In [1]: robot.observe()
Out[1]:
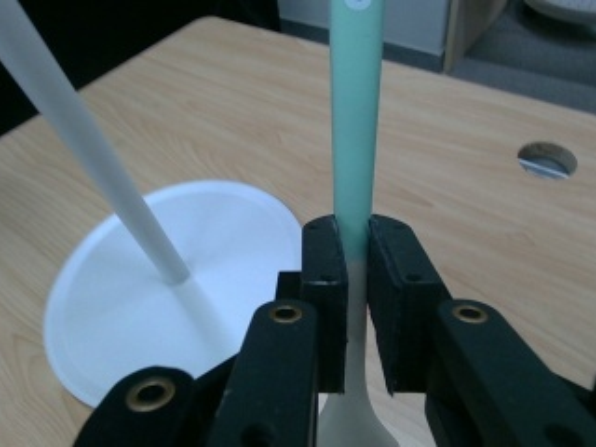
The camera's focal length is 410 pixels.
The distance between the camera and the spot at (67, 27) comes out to 1383 mm.
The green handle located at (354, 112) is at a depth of 83 mm.
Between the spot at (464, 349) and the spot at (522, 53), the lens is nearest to the spot at (464, 349).
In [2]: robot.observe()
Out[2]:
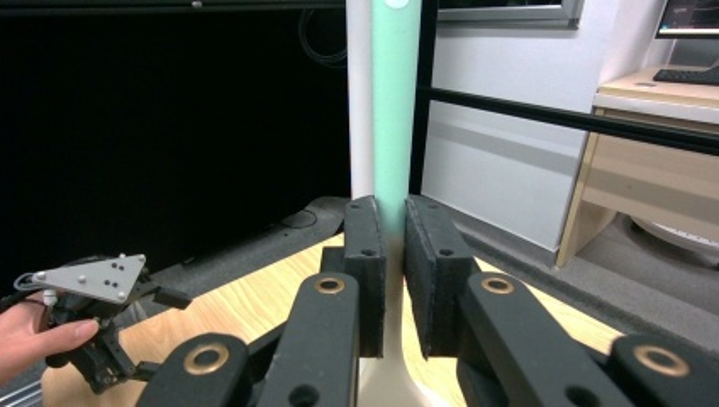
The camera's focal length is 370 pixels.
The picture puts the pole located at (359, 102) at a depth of 169 mm.
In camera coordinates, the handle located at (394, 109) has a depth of 86 mm.
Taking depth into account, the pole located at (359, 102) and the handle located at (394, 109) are 86 mm apart.
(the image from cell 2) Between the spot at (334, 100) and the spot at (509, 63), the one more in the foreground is the spot at (509, 63).
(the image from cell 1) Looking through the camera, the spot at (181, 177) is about 412 mm away.
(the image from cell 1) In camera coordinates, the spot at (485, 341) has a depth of 61 mm.
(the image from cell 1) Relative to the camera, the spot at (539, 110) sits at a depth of 400 mm.
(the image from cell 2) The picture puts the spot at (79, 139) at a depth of 1157 mm.
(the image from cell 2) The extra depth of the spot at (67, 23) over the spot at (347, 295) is 977 mm.
